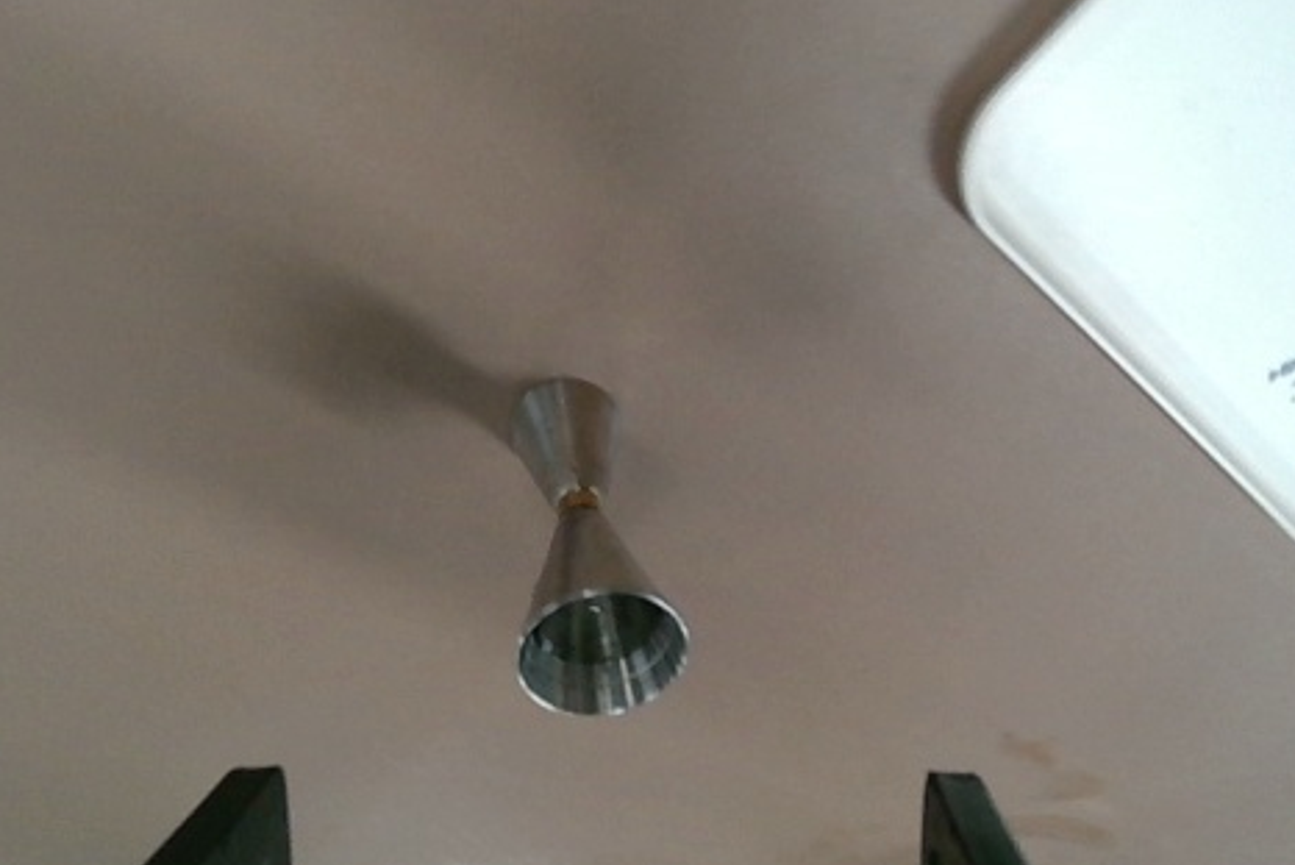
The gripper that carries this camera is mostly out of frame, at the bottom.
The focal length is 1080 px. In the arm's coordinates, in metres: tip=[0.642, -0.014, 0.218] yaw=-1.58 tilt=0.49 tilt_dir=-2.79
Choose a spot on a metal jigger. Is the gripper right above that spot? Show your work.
Metal jigger: pixel (604, 641)
Where the gripper would land: (507, 274)
Error right in the picture ~ 0.014 m
Error up in the picture ~ -0.076 m
Picture right, in the arm's axes = (cos(yaw), sin(yaw)) = (cos(-1.58), sin(-1.58)) = (-0.009, -1.000)
Picture up, in the arm's axes = (-sin(yaw), cos(yaw)) = (1.000, -0.009)
Move = error right * picture right + error up * picture up = 0.014 * (-0.009, -1.000) + (-0.076) * (1.000, -0.009) = (-0.076, -0.013) m
Goal = tip + move = (0.642, -0.014) + (-0.076, -0.013) = (0.566, -0.027) m
Distance to move = sqrt((-0.076)**2 + (-0.013)**2) = 0.077 m
Lined up (within 0.02 m)? 0.077 >= 0.02, so no
